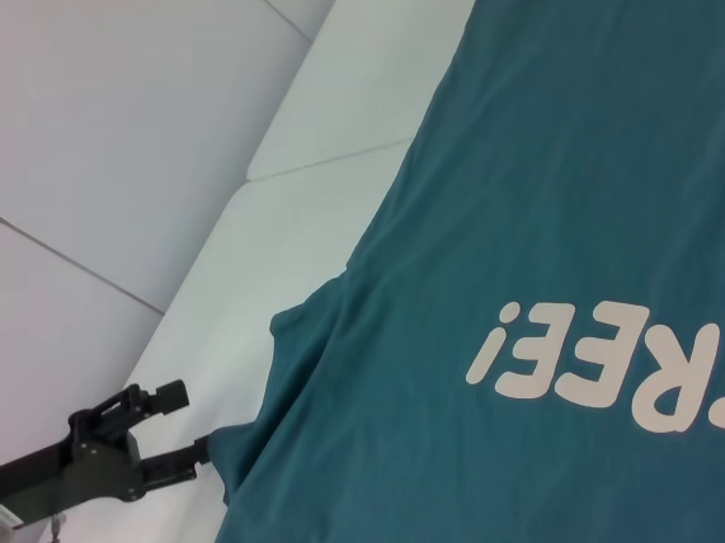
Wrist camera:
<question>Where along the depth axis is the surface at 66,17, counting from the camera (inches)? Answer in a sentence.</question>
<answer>The photo places the surface at 66,17 at a depth of 31.0in.</answer>
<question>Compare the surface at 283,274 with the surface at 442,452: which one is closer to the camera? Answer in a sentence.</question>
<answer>From the camera's viewpoint, the closer of the surface at 283,274 and the surface at 442,452 is the surface at 442,452.</answer>
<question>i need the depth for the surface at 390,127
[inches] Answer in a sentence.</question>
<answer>The depth of the surface at 390,127 is 25.8in.</answer>
